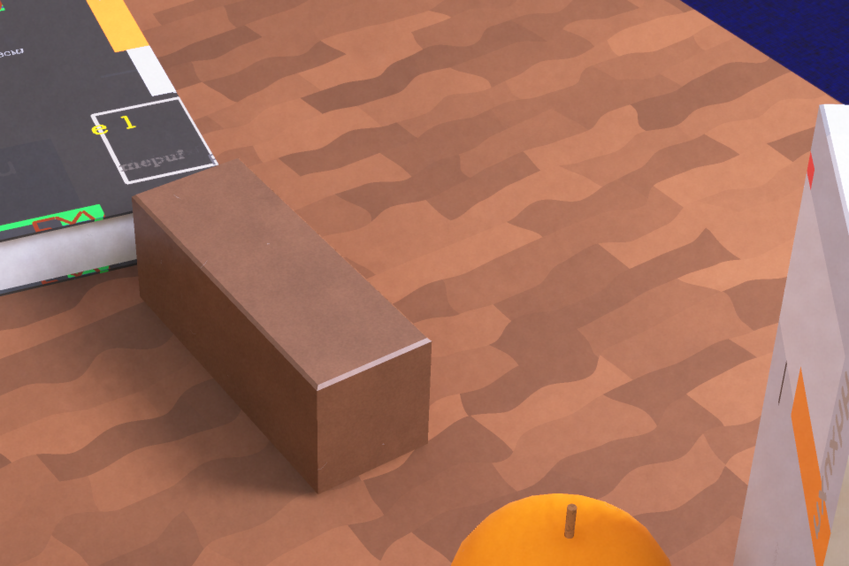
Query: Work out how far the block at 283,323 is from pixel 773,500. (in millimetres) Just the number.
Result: 172
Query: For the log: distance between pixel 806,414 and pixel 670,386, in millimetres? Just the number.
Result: 193
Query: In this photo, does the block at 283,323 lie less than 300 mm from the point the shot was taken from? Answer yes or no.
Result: no
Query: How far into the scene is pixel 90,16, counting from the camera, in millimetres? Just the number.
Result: 751
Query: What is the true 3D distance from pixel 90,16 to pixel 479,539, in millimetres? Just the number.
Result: 336
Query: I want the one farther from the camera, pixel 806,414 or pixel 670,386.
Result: pixel 670,386
